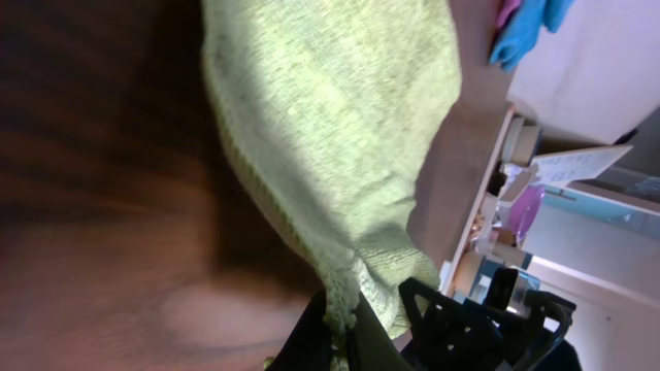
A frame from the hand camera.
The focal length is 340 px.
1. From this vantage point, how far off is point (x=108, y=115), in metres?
0.087 m
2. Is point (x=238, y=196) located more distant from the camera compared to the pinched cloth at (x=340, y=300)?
yes
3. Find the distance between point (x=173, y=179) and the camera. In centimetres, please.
11.0 cm
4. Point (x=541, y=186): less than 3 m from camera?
yes
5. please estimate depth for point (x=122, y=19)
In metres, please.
0.082 m
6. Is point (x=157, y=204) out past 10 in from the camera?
no
